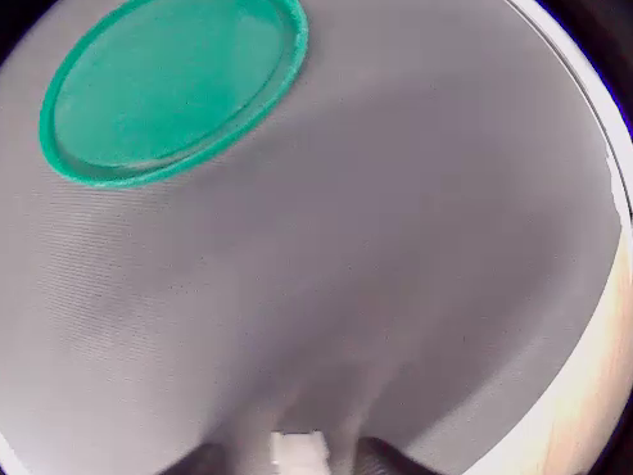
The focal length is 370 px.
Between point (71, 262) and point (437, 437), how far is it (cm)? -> Approx. 11 centimeters.
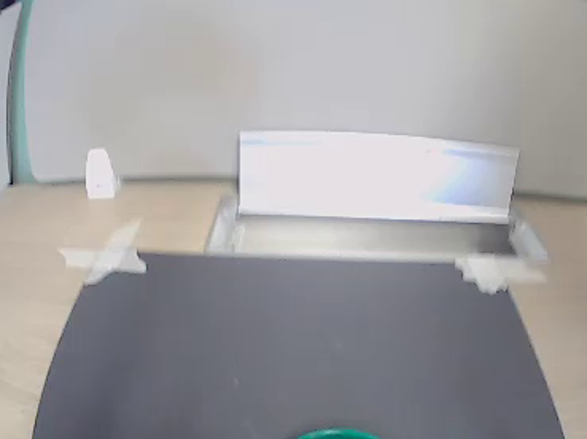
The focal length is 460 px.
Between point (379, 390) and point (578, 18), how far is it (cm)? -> Approx. 45 centimeters.
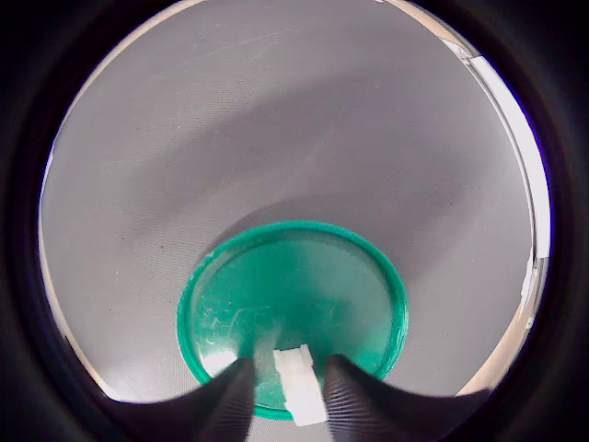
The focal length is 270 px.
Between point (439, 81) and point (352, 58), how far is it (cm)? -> Approx. 6 centimeters.
